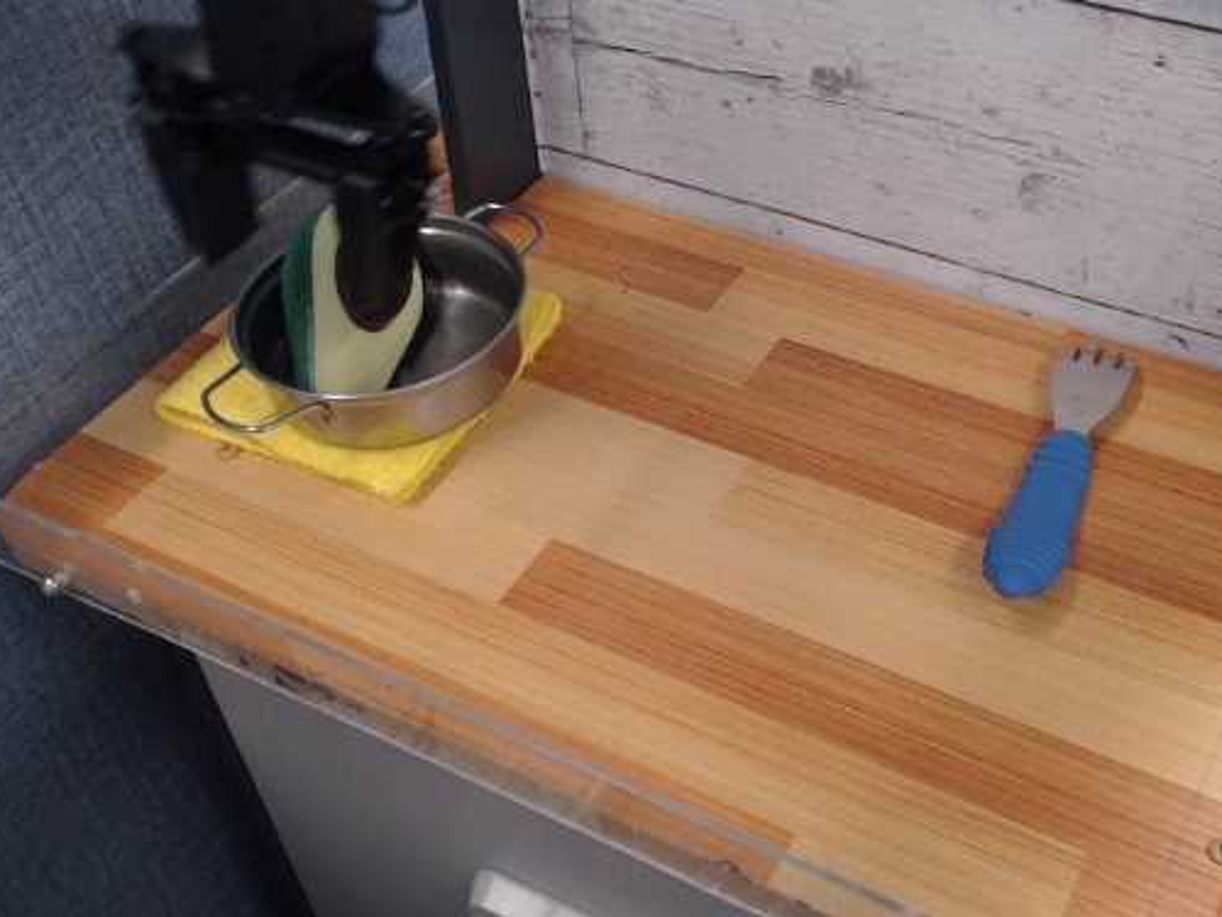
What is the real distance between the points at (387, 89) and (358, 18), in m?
0.02
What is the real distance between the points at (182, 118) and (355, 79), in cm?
5.5
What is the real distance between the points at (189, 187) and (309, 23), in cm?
7.1
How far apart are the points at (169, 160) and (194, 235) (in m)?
0.03
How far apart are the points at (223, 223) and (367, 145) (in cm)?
7.2
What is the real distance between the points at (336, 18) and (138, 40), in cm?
6.2
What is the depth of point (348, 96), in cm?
41.5
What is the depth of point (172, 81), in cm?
43.2
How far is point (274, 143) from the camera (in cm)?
42.8
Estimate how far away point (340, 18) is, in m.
0.41
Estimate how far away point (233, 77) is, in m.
0.41
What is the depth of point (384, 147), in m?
0.42
